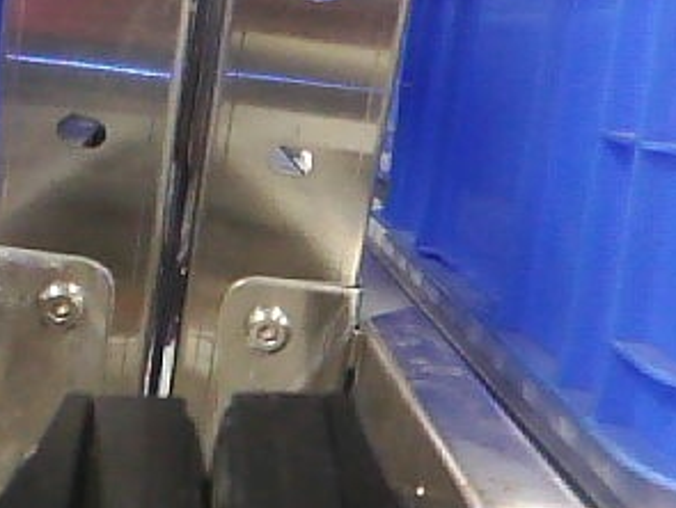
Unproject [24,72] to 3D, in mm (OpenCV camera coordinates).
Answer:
(-83, -48, 293)

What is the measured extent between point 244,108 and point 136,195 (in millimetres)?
39

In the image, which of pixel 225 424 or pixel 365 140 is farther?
pixel 365 140

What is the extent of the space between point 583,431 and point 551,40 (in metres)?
0.142

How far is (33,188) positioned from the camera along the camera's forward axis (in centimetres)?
30.5

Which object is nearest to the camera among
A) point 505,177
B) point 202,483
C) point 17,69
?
point 202,483

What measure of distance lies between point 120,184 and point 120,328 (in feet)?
0.142

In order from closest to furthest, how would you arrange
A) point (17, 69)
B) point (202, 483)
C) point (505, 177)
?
point (202, 483), point (17, 69), point (505, 177)

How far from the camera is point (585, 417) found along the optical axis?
13.22 inches

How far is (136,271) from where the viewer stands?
318mm

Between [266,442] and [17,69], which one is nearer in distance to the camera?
[266,442]

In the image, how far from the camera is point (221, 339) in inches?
13.21

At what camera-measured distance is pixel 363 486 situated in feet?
0.317

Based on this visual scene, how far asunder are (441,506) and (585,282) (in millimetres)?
130

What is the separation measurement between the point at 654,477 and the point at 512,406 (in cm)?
9.4

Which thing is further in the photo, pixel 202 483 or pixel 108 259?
pixel 108 259

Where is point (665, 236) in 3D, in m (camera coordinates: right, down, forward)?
(0.084, -0.005, 0.312)

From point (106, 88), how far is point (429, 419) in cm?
11.9

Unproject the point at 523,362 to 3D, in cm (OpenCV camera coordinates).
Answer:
(5.9, 3.4, 38.6)

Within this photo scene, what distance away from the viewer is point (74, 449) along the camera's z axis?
0.099 m

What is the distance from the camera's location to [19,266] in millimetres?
311

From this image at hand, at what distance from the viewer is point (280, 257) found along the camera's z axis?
0.331 meters

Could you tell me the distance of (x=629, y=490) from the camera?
311mm
